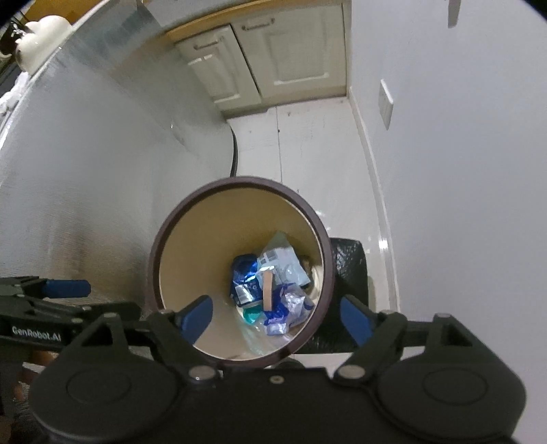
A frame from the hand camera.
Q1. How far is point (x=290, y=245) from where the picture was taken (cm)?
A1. Its depth is about 47.5 cm.

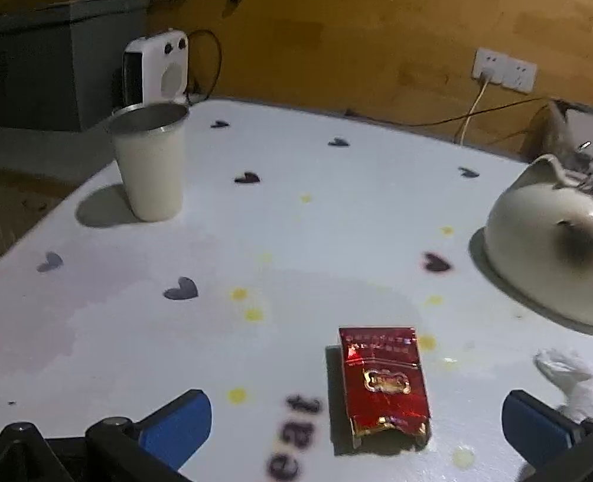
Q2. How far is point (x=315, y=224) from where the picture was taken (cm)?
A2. Its depth is about 45.0 cm.

